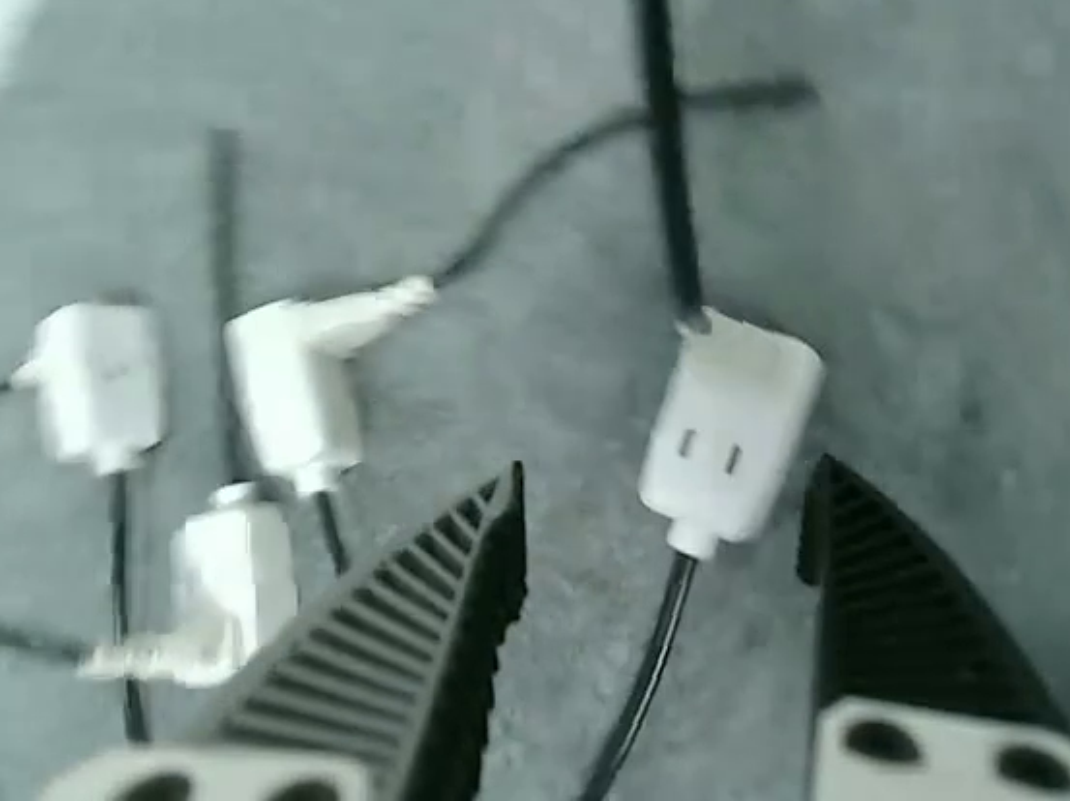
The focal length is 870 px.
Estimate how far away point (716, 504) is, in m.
0.20
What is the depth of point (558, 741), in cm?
22.7
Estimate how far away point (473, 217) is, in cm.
26.4
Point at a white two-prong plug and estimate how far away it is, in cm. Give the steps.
Pixel: (745, 384)
Opposite edges: (688, 553), (763, 329)
Size in pixels = sqrt((763 - 688)^2 + (553 - 329)^2) = 236 px
Physical size ≈ 5.6 cm
Depth = focal length * physical size / size in pixels = 870 * 5.6 / 236 = 20.6 cm
